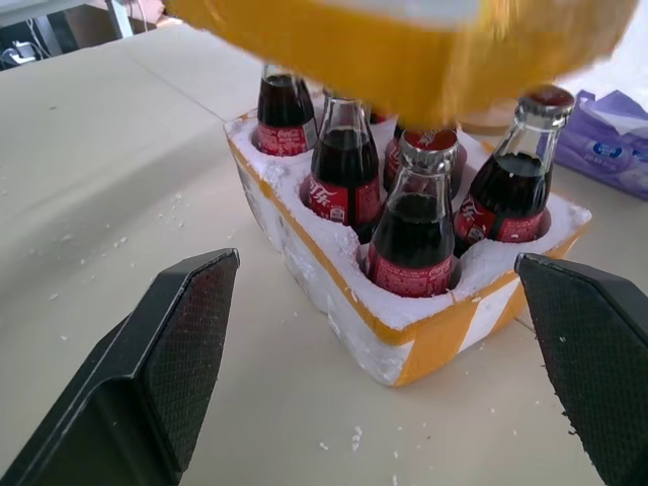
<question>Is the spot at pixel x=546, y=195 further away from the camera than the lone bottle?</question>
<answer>I can't see the lone bottle here.</answer>
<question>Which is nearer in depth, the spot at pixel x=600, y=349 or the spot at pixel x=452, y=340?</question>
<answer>The spot at pixel x=600, y=349 sits closer.</answer>
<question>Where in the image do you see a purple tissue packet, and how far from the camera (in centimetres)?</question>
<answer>x=614, y=143, 41.4 cm</answer>
